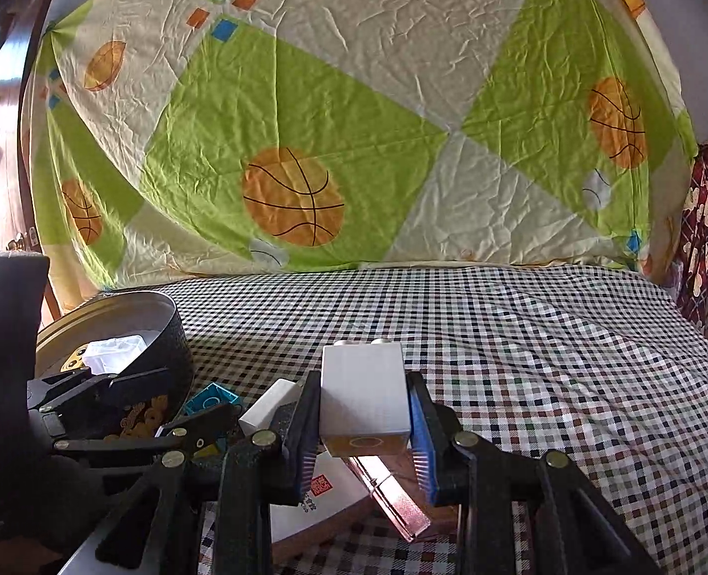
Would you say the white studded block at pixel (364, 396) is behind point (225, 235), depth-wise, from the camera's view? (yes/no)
no
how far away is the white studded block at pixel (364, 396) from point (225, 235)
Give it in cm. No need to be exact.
46 centimeters
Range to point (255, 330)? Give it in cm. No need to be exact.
35 centimeters
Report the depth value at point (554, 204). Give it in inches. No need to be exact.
15 inches
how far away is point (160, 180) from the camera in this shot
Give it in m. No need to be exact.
0.44 meters
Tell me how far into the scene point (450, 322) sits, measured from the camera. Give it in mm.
329 millimeters
